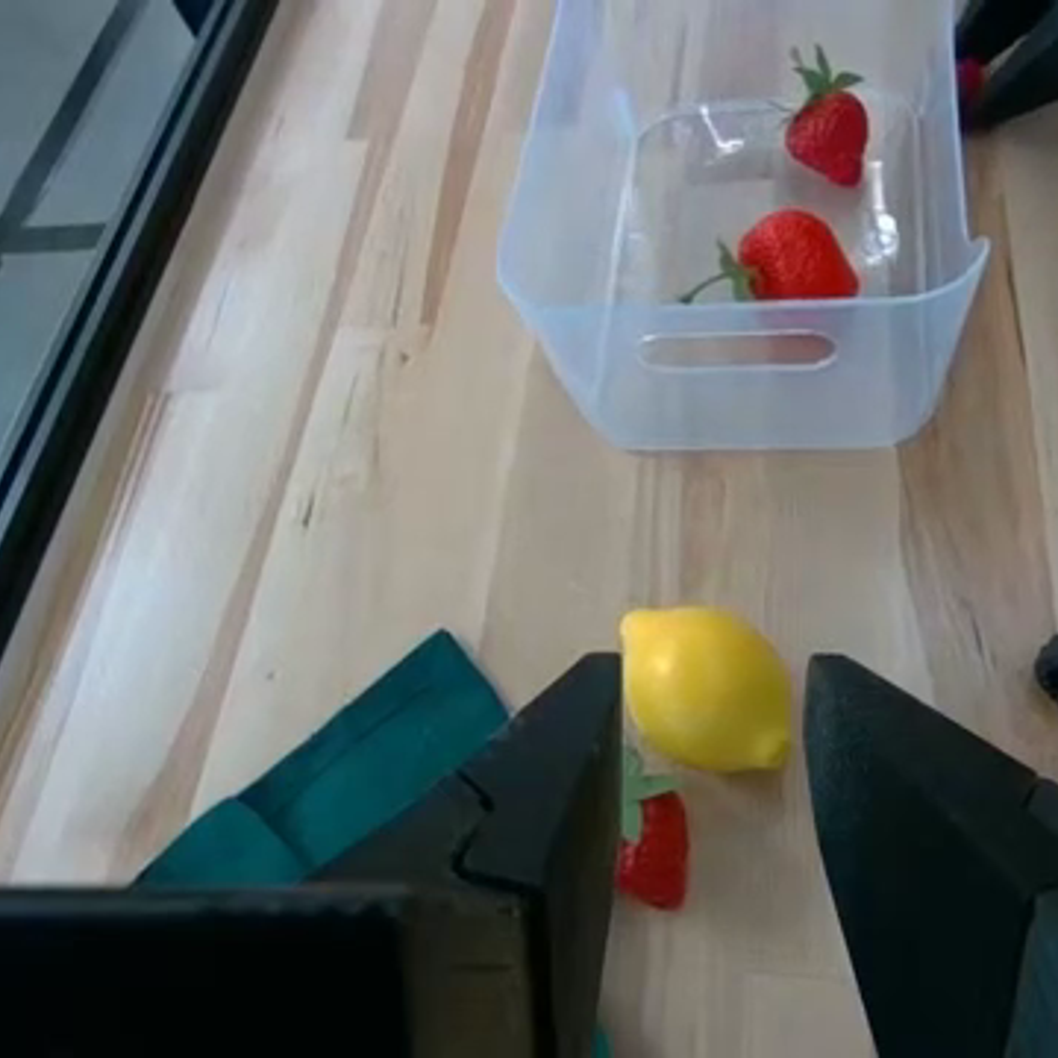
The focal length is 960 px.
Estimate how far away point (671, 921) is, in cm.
26.4
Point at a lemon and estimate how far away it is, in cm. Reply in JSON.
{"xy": [706, 677], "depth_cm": 26.1}
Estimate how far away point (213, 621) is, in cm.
33.6
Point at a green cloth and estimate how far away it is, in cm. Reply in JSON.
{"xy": [424, 718], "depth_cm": 30.2}
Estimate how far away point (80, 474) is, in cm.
37.9
